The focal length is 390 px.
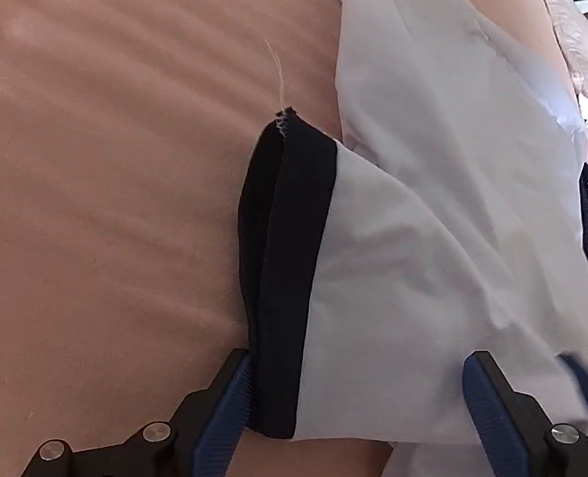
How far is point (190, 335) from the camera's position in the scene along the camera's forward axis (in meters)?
0.112

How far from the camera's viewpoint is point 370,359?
0.116m

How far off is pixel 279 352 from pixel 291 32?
13.9cm

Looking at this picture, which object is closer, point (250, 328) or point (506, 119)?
point (250, 328)

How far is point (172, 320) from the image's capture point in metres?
0.110

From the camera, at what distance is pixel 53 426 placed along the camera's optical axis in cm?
8.3

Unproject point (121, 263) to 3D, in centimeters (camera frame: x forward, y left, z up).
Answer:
(10.6, 5.1, -0.7)

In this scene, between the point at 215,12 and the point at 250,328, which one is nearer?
the point at 250,328

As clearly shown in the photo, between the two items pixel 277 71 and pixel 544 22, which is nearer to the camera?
pixel 277 71

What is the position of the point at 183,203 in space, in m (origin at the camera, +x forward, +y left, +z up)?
(0.121, 0.035, 0.011)

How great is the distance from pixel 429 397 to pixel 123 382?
9.6 centimetres

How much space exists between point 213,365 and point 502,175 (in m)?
0.221

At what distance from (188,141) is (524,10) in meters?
0.631

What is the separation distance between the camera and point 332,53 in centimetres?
17.5

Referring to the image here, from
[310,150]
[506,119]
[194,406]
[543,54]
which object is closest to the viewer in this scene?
[194,406]

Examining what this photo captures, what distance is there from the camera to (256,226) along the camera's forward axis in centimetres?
12.0

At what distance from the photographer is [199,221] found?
0.122 metres

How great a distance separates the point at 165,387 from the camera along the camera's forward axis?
10.4cm

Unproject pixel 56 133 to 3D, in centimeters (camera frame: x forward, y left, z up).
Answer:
(10.1, 7.5, 3.2)

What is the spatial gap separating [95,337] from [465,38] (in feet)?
1.016

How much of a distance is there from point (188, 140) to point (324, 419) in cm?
10.1

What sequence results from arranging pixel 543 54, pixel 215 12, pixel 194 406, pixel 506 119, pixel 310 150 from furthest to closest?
pixel 543 54 > pixel 506 119 > pixel 215 12 > pixel 310 150 > pixel 194 406

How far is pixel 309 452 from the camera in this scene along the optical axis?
0.406 feet
